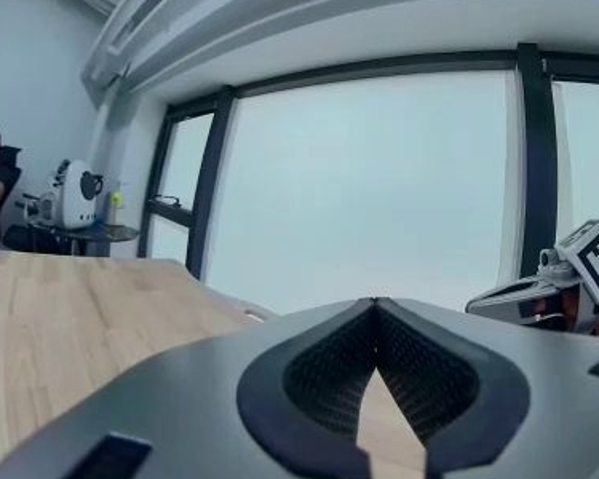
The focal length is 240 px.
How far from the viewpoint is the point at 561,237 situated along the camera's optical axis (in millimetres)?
513

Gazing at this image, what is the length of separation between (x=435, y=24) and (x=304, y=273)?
119.0 cm

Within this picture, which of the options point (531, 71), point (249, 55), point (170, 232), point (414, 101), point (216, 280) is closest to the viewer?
point (531, 71)

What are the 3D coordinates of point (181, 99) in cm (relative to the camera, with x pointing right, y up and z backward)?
(-110.1, 113.8, -187.3)

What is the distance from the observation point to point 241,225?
4.737 ft

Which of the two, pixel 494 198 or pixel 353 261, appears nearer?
pixel 494 198

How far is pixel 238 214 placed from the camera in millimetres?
1460

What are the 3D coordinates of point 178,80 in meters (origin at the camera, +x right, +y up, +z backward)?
(-0.931, 1.048, -1.465)

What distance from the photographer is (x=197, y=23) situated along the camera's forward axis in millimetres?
1109

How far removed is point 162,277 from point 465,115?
1.360m

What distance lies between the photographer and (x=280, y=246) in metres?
1.262

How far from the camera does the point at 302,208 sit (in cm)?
117.0

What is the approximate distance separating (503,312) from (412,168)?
76.8 centimetres

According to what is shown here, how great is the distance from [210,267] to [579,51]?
7.320 feet

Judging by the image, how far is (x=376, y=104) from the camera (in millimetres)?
916

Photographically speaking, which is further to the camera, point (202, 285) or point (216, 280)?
point (216, 280)

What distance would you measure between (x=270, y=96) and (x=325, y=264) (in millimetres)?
1043

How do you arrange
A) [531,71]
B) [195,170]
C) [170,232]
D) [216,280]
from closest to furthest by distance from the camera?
[531,71], [216,280], [195,170], [170,232]

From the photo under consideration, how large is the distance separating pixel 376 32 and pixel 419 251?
88.6 cm

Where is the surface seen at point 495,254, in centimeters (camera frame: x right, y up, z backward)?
(66.9, -9.0, -67.3)

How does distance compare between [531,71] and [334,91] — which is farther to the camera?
[334,91]

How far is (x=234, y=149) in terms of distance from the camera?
4.962ft

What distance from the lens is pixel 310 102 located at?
3.741ft
